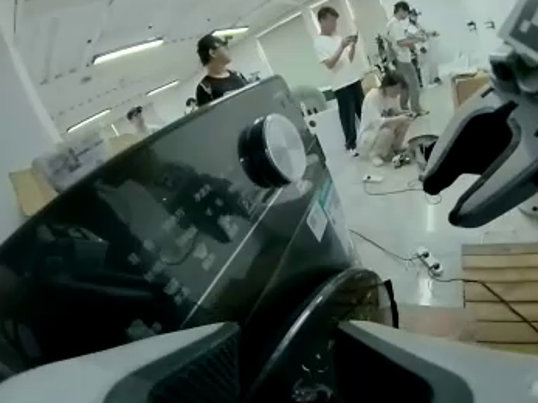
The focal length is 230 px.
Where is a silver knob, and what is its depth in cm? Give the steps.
Position in the image: (273, 149)
Opposite edges: (259, 120), (283, 185)
Apparent size = √((283 − 259)² + (185 − 120)²) = 69 px
Physical size ≈ 5.8 cm
Depth = focal length × physical size / apparent size = 230 × 5.8 / 69 = 19.3 cm
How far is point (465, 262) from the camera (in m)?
1.013
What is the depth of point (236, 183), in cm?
16.8
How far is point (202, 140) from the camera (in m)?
0.146
